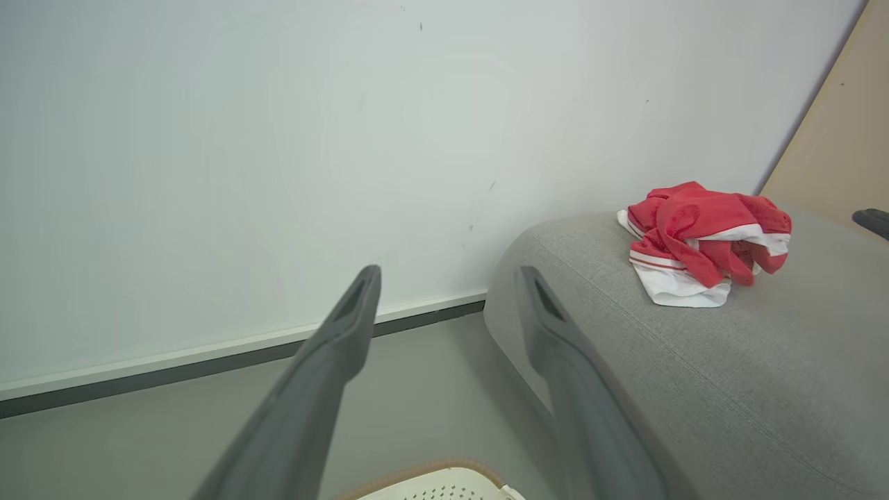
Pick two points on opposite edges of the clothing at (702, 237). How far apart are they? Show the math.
Physical size ≈ 20.0 cm
Endpoints: (639, 277), (766, 198)
Apparent size = sqrt((766 - 639)^2 + (277 - 198)^2) = 150 px
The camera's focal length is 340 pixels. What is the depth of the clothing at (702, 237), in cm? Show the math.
Depth = focal length * physical size / apparent size = 340 * 20.0 / 150 = 45.3 cm
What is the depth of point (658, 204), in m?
0.51
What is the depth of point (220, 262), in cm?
50.7
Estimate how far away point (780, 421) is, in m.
0.32
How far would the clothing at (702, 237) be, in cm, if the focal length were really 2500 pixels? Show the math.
Depth = focal length * physical size / apparent size = 2500 * 20.0 / 150 = 333.3 cm
